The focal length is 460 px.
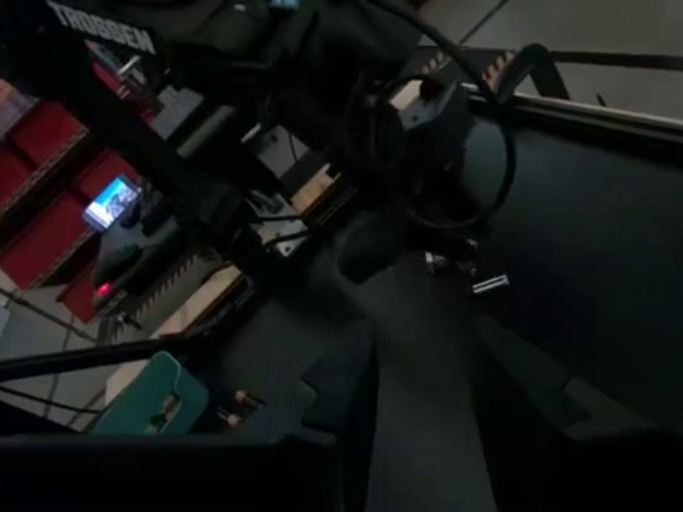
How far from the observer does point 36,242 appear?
251.6 centimetres

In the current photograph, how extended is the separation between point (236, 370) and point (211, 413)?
0.058 meters

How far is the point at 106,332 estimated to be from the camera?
3103 millimetres

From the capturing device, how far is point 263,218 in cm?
71.2

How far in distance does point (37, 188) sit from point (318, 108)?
2579mm

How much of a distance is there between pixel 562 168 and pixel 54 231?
2.692m

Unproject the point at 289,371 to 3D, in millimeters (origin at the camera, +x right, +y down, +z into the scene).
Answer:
(-57, 130, 525)

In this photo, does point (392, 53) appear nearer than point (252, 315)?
Yes

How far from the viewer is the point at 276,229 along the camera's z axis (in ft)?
2.410

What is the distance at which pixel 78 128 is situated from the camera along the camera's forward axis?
93.37 inches

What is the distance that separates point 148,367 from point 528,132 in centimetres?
56.2

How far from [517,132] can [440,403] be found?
1.098 feet

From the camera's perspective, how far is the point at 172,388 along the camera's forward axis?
0.641m

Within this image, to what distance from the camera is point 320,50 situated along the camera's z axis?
28.8 centimetres

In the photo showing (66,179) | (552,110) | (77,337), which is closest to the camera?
(552,110)

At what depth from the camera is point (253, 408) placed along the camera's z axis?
1.707ft

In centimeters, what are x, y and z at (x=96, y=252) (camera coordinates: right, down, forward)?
(-135.5, -2.0, 265.0)

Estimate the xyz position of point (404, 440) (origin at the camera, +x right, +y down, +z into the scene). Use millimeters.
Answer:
(53, 152, 378)

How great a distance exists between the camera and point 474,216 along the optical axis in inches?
14.83

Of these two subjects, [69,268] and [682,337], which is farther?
[69,268]

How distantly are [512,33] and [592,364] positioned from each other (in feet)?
8.774

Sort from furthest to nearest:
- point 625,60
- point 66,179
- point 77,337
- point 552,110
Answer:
point 77,337 → point 66,179 → point 625,60 → point 552,110

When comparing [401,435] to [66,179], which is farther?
[66,179]
